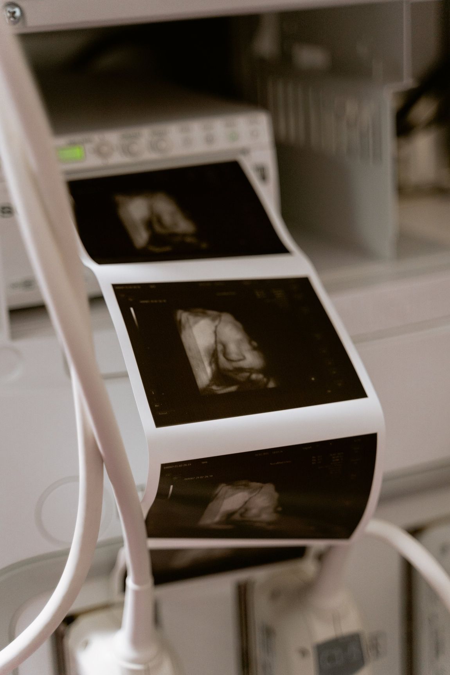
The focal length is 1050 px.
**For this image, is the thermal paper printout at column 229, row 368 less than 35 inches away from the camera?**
yes

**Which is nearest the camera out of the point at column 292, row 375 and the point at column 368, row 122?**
the point at column 292, row 375

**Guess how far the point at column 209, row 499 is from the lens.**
17.8 inches

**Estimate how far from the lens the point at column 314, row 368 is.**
18.9 inches

